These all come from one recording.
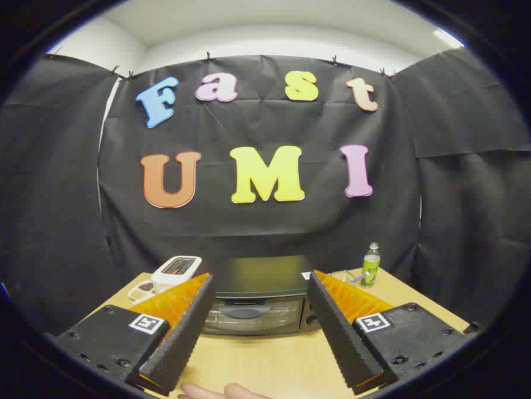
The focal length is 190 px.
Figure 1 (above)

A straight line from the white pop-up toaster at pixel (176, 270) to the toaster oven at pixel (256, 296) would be 29.9 centimeters long.
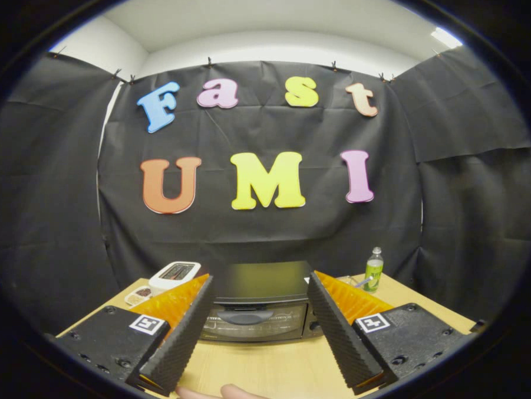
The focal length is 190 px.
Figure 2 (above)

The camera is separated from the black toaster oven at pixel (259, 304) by 31.2 centimeters.
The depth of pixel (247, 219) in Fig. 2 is 85.7 centimeters.
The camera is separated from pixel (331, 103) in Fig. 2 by 96.7 centimeters.
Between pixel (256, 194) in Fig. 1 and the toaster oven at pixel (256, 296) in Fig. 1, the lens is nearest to the toaster oven at pixel (256, 296) in Fig. 1.
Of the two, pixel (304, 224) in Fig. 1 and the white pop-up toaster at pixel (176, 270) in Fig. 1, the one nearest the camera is the white pop-up toaster at pixel (176, 270) in Fig. 1.
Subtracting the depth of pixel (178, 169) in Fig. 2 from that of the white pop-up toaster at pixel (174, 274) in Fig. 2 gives -38.7 centimeters.
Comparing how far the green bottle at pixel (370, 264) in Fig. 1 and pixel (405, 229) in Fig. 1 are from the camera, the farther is pixel (405, 229) in Fig. 1.
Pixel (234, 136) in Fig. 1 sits 92.2 centimeters from the camera.
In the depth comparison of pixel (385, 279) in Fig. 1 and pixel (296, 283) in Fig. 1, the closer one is pixel (296, 283) in Fig. 1.
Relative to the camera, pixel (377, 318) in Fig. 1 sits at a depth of 6.1 centimeters.
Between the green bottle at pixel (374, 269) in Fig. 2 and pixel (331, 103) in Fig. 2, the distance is 101.7 centimeters.
